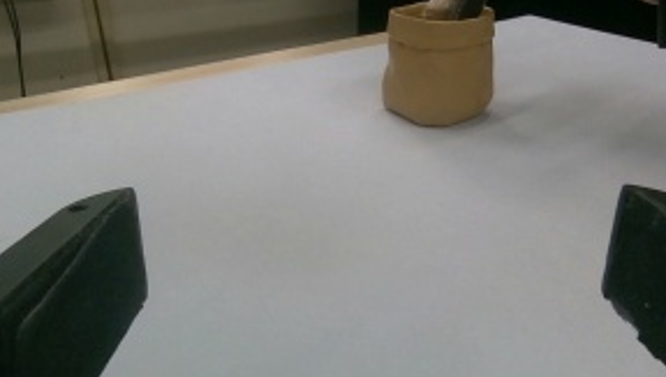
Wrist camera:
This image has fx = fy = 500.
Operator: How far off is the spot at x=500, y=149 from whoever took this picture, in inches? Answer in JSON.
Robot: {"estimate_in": 13.4}
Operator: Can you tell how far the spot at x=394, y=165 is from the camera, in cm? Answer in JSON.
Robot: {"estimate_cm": 31.8}
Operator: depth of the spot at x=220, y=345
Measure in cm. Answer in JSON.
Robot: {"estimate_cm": 19.3}
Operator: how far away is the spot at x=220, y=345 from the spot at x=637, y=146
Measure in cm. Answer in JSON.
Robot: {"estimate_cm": 31.2}
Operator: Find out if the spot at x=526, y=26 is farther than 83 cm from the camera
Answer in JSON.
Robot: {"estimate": false}
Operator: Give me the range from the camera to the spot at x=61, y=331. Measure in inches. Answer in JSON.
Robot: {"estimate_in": 2.6}
